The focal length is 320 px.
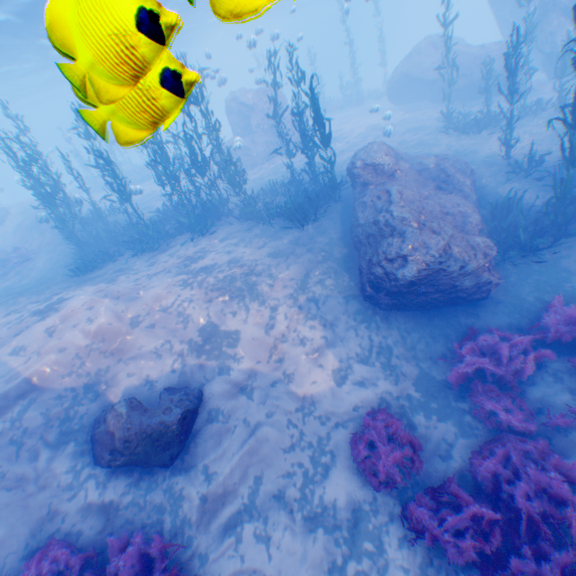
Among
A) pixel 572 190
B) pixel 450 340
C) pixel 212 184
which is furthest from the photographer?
pixel 212 184

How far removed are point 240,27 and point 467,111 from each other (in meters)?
50.0

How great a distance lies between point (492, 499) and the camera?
596cm

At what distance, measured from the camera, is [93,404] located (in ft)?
24.8

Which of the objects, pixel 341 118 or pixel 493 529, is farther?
pixel 341 118

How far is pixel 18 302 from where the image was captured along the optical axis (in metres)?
11.4

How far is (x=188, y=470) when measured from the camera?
674cm

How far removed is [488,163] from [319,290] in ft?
28.1

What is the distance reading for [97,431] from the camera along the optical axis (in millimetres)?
6396

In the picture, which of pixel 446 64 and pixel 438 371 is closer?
pixel 438 371

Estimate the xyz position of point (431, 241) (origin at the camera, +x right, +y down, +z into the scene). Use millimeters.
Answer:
(3530, -1155, 7990)

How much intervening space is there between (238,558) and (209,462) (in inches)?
66.6

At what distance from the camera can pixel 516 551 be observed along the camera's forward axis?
5.33 meters

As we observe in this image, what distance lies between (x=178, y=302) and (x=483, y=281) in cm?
822

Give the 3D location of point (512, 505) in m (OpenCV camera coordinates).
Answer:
(3.75, 3.63, 5.62)

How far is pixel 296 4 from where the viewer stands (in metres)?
48.7

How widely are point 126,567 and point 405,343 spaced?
712 centimetres

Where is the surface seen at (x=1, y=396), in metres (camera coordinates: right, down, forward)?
(-6.75, 2.54, 7.47)

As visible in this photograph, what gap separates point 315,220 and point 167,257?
6.15 metres

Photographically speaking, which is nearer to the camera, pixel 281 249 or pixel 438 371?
pixel 438 371

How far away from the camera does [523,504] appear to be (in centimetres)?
543

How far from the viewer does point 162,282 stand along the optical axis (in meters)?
10.1

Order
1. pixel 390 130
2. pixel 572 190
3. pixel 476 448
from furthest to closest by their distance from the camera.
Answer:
1. pixel 390 130
2. pixel 572 190
3. pixel 476 448
